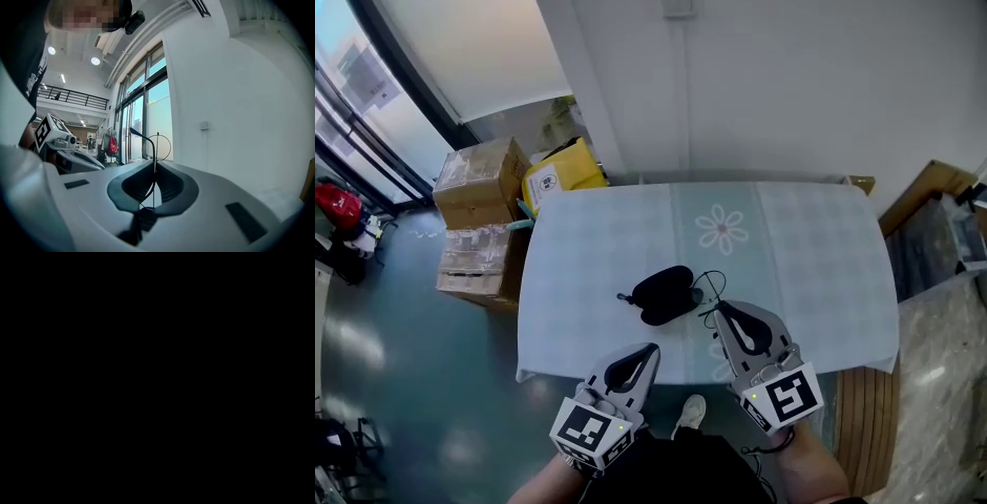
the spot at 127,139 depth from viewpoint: 2.21 meters
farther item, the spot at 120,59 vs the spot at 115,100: the spot at 115,100
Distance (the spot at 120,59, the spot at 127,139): 3.38 meters
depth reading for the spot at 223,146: 0.50 meters
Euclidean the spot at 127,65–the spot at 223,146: 3.99 meters
